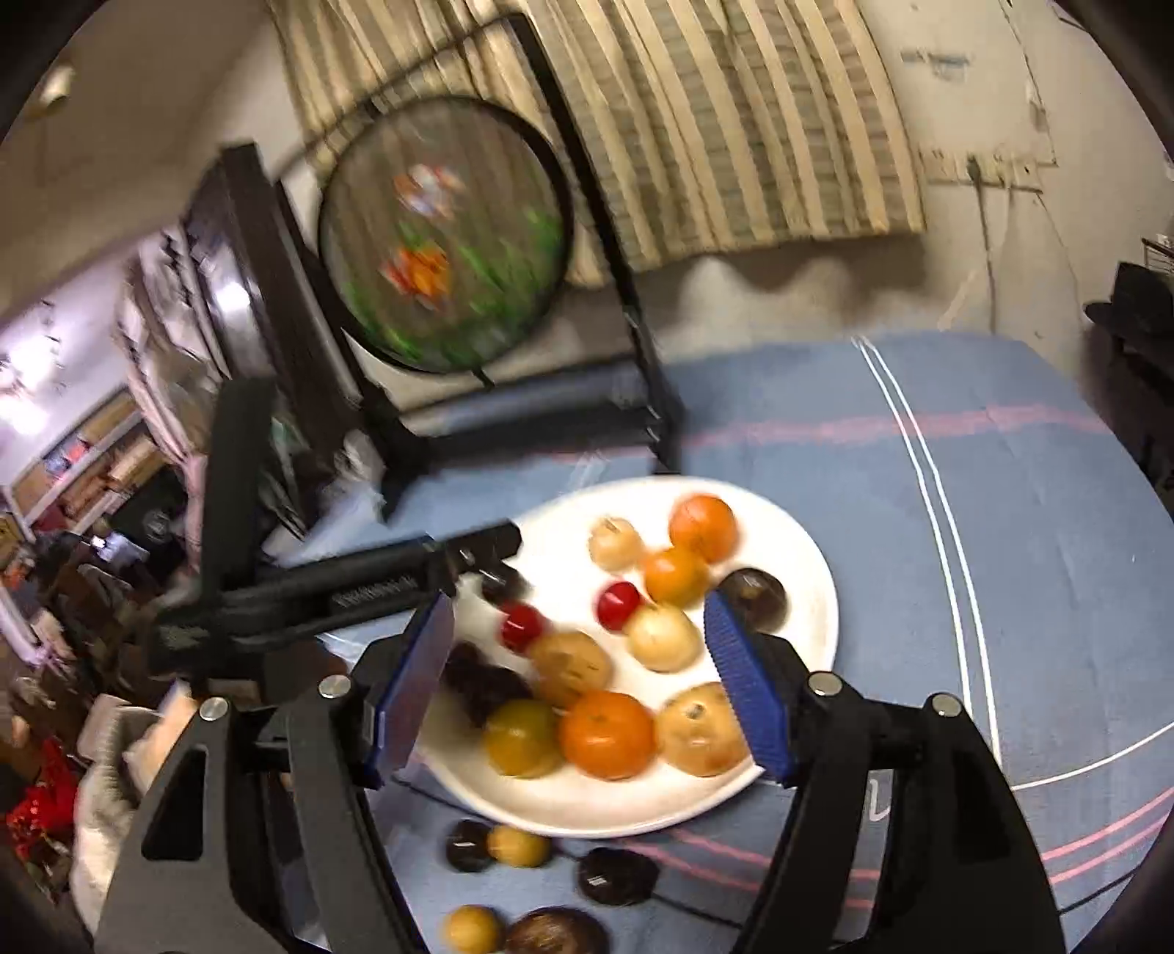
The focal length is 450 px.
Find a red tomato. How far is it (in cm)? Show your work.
Location: (621, 597)
Edge pixels: (601, 625), (632, 583)
Span in the image = sqrt((632 - 601)**2 + (625 - 583)**2) = 52 px
Physical span ~ 3.1 cm
Distance from the camera = focal length * physical span / span in the image = 450 * 3.1 / 52 = 26.8 cm
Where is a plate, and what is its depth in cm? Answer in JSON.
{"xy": [564, 803], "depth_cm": 17.5}
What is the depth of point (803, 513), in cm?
28.5
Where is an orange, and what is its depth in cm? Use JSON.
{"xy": [605, 733], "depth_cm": 17.6}
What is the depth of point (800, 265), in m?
0.802
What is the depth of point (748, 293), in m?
0.888
